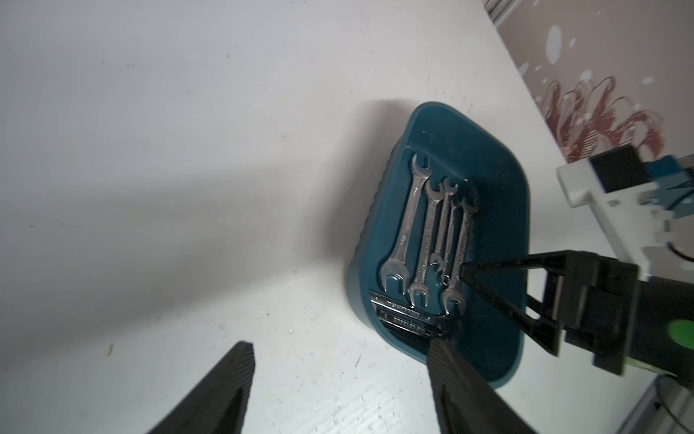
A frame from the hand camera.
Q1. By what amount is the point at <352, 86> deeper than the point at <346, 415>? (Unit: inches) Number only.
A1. 4.6

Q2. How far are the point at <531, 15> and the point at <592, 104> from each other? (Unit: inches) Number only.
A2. 8.0

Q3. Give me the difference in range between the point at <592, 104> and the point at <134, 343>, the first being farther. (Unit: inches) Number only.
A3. 10.7

